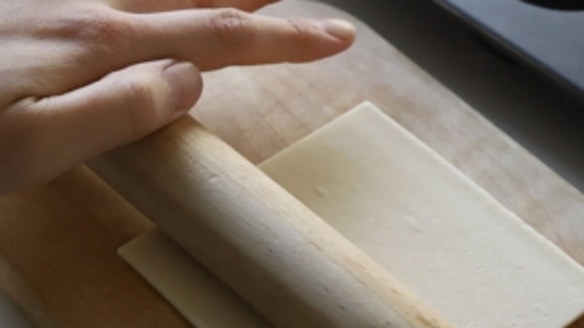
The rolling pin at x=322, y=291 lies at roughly 61 cm from the camera.
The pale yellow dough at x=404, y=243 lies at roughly 67 cm from the camera.
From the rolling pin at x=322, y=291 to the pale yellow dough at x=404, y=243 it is 7 cm.
